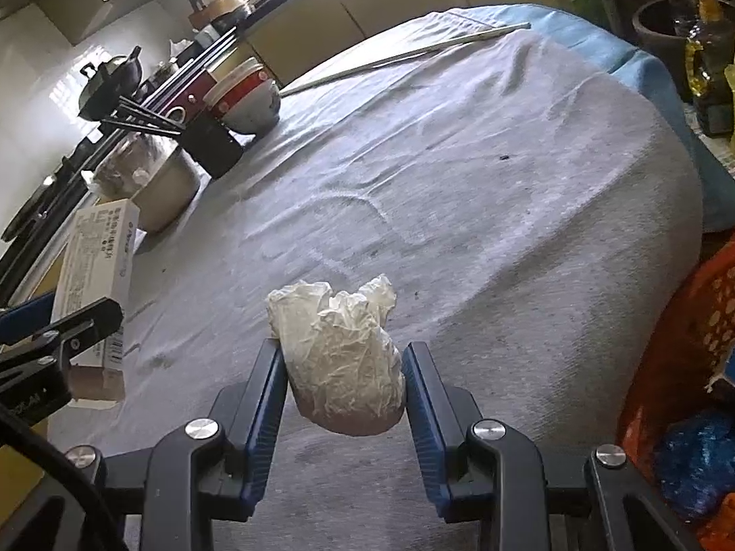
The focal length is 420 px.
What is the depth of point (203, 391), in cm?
29.9
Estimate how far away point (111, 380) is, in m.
0.190
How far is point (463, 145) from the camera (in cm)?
31.6
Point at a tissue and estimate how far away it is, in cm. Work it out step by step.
Location: (346, 379)
Opposite edges: (285, 364), (399, 352)
Apparent size = √((399 − 285)² + (364 − 352)²) = 115 px
True size ≈ 3.1 cm
Distance = focal length × true size / apparent size = 420 × 3.1 / 115 = 11.3 cm
